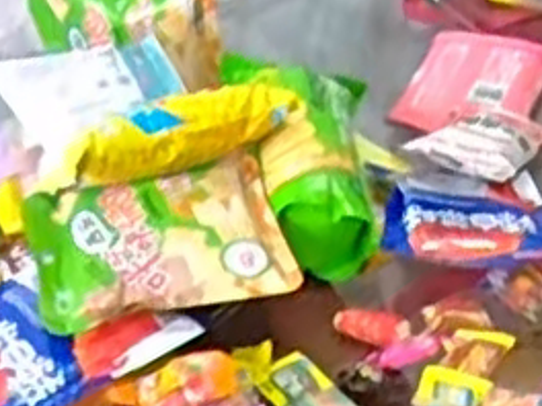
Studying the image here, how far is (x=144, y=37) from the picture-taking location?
2.896 feet

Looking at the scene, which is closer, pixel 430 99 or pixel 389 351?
pixel 389 351

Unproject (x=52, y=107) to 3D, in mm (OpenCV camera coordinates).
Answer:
(-141, -62, 790)

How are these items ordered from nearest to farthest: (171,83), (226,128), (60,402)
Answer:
(60,402), (226,128), (171,83)

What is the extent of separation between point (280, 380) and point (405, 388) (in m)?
0.073

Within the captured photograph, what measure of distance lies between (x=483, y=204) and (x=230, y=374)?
8.25 inches

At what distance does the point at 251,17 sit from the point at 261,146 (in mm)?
457

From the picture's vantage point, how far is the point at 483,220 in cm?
75.7

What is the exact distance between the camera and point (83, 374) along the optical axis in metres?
0.674

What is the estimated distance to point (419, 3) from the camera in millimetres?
1077

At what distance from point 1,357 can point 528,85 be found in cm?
45.6

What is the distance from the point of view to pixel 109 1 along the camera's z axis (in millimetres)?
916

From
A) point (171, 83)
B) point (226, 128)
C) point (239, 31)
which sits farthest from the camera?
point (239, 31)

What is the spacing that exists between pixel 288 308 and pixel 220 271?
6.1cm

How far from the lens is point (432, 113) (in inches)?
35.30

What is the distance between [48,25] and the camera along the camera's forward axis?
92.6 centimetres

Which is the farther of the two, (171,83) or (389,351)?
(171,83)

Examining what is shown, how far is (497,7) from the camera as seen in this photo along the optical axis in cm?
104.1

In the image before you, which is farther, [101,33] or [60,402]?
[101,33]

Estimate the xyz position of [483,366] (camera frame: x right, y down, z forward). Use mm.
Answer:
(122, 94, 673)

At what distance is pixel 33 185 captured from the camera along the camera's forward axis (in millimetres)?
781

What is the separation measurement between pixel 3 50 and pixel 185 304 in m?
0.503

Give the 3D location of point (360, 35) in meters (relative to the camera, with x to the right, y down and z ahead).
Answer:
(0.089, -0.166, 1.188)
